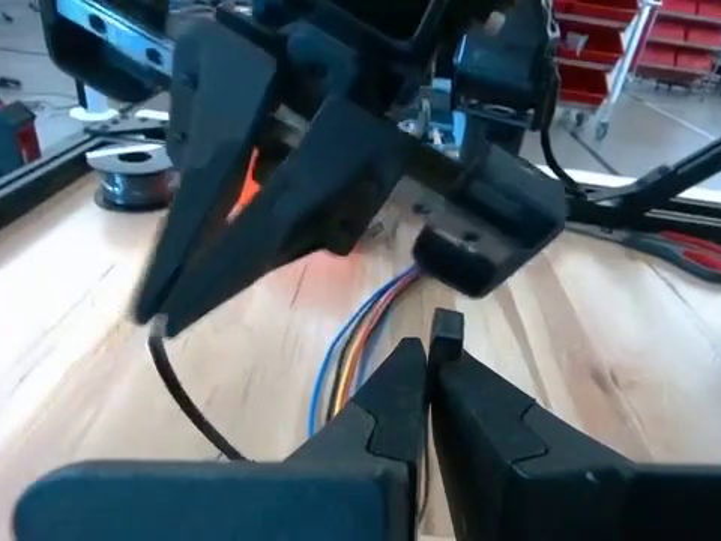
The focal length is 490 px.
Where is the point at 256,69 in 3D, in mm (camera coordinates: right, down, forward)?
(-29, -56, 137)

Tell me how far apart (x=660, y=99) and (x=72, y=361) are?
226.33 inches

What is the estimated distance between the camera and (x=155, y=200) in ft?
1.296

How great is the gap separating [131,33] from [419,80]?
93 millimetres

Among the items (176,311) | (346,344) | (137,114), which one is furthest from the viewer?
(137,114)

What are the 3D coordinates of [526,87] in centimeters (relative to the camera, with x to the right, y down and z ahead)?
(13.1, -14.3, 37.9)

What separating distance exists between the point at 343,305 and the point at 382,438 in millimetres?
252

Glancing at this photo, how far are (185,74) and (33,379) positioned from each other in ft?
0.580

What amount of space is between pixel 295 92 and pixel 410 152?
4.4 cm

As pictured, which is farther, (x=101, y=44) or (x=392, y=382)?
(x=101, y=44)

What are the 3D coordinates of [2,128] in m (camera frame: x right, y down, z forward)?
(-1.491, -0.591, 2.062)

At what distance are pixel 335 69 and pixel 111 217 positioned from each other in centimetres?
29.3

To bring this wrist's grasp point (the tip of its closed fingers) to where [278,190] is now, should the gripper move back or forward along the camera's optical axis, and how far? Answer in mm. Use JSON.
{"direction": "forward", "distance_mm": 27}

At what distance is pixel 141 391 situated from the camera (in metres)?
0.236

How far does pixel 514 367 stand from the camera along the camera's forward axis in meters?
0.280

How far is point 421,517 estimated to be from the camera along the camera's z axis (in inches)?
7.65

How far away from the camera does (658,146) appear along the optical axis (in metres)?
3.666

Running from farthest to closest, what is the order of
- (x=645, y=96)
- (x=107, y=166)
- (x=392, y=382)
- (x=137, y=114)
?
(x=645, y=96) > (x=137, y=114) > (x=107, y=166) > (x=392, y=382)

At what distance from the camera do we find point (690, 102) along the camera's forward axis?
4.864 meters

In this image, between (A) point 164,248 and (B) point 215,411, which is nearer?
(A) point 164,248

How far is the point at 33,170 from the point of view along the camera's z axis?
1.291ft

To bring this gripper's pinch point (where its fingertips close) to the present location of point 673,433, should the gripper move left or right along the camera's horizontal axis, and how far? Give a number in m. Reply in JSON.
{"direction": "right", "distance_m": 0.151}

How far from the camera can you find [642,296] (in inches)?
14.38

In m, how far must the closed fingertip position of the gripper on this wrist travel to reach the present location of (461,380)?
0.028

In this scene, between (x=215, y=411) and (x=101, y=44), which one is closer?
(x=101, y=44)

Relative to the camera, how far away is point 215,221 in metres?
0.137

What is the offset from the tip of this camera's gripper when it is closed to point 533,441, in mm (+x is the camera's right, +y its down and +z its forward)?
(8, 1, -49)
